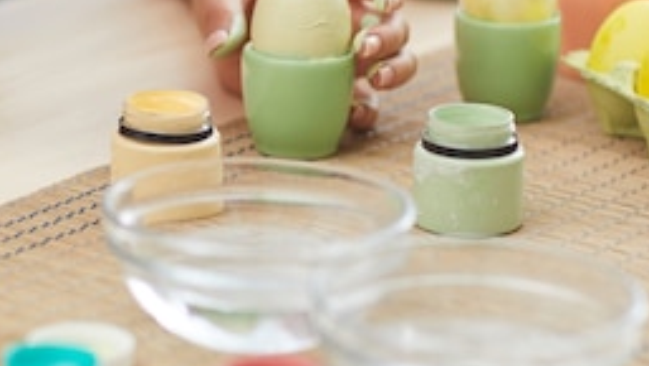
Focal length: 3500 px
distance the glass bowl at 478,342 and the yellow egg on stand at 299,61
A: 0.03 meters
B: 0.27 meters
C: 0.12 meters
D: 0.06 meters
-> B: 0.27 meters
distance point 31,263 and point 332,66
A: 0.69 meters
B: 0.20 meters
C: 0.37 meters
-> B: 0.20 meters
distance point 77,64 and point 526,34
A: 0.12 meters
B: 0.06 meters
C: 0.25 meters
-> C: 0.25 meters
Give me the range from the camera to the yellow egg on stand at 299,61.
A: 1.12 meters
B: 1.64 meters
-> B: 1.64 meters
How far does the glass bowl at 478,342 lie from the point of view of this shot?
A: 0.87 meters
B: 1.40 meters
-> B: 1.40 meters
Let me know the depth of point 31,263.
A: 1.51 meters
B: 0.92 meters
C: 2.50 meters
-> A: 1.51 meters
